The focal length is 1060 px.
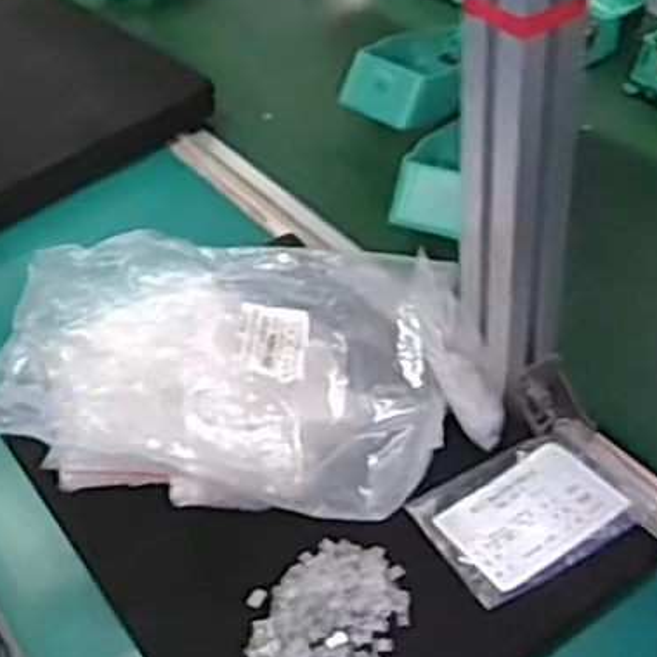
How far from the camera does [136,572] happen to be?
576 millimetres

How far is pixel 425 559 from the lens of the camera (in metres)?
0.56

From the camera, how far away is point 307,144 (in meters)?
0.87

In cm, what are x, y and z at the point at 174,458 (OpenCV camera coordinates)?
(-8.1, 6.9, 55.3)

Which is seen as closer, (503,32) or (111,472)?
(503,32)

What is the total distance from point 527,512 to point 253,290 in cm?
21.1

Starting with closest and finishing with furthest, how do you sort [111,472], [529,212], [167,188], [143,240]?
[529,212], [111,472], [143,240], [167,188]

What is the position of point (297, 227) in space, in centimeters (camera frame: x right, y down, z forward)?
(-2.3, -7.5, 78.5)

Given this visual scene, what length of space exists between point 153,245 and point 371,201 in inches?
7.86

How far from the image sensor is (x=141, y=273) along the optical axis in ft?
2.14

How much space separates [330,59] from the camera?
3.074 ft

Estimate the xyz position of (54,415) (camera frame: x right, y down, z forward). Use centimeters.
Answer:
(-14.2, 4.5, 54.2)

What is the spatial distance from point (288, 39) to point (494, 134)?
503mm

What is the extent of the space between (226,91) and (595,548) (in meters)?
0.56

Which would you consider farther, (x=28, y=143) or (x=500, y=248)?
(x=28, y=143)

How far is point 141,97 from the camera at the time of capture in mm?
914

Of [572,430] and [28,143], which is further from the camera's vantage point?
[28,143]

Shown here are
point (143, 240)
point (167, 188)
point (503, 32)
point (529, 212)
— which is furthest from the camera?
point (167, 188)

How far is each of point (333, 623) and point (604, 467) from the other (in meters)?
0.17

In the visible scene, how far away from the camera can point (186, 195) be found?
0.85 m

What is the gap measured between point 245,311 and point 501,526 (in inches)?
7.43

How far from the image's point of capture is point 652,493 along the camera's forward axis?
0.58m

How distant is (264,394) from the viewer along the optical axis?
0.59m
